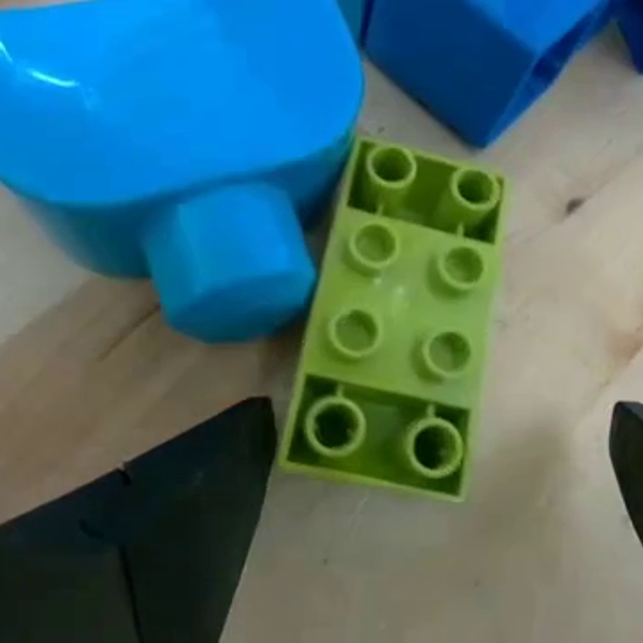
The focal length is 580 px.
Input: To list the lime-green block at x=399, y=322 ahead of the round peg when naming things across the image from one edge to the other, which edge, right or left, do you begin at?
Output: Right.
Input: If this photo were printed and then turned round through a half circle, which side would the round peg be on, left or right?
Output: Right.
